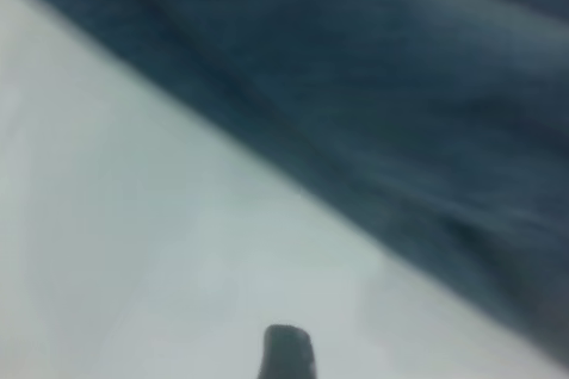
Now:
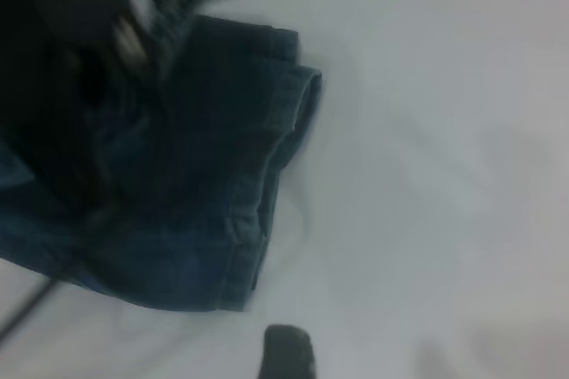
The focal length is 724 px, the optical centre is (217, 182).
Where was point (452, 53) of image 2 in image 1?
out of view
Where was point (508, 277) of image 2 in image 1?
out of view
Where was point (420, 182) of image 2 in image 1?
out of view
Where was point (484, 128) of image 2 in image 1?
out of view
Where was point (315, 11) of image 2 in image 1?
out of view
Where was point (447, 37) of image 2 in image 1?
out of view
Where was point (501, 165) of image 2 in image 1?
out of view
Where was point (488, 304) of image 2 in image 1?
out of view
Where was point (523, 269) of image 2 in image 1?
out of view
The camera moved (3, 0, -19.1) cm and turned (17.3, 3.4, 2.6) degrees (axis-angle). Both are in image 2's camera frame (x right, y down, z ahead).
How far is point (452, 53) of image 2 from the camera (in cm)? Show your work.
Same point in image 1: out of view, so can't triangulate
Estimated depth: about 48.3 cm
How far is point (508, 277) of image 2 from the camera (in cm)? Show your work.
Same point in image 1: out of view, so can't triangulate
Estimated depth: about 43.9 cm
